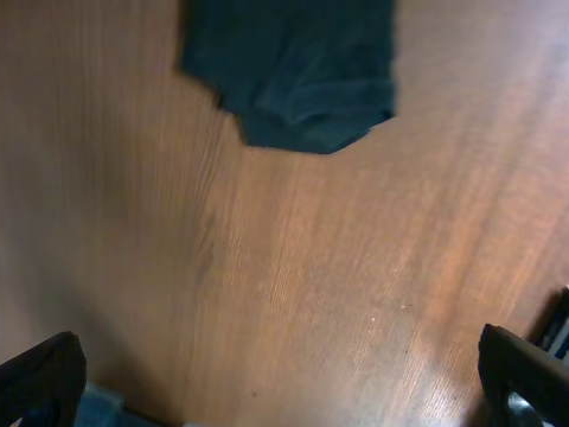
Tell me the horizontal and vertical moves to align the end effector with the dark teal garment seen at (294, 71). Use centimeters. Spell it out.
right two centimetres and up five centimetres
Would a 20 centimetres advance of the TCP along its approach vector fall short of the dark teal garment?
yes
